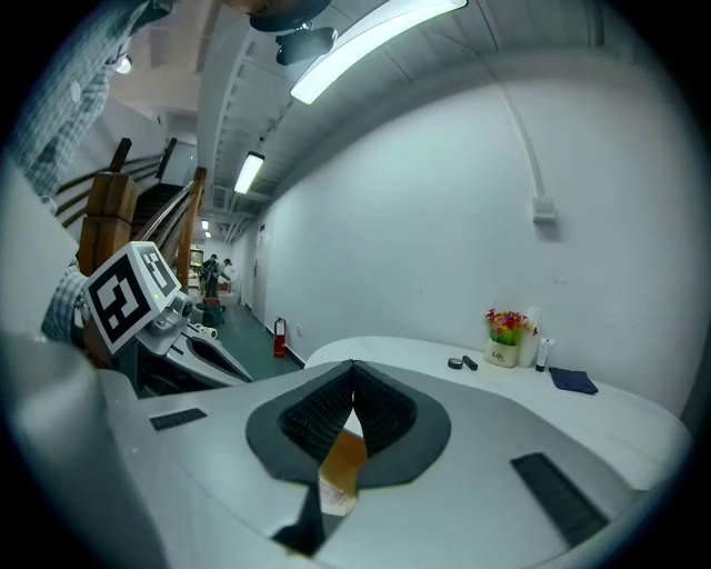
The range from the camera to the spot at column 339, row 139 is 141 cm.
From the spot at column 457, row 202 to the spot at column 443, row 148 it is 35 cm.
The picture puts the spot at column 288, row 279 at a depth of 196 cm.
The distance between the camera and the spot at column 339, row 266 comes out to 126 cm.
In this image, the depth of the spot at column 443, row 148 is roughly 70 cm.
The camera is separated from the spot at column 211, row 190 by 251 cm.
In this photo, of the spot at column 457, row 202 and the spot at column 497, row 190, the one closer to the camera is the spot at column 497, row 190.
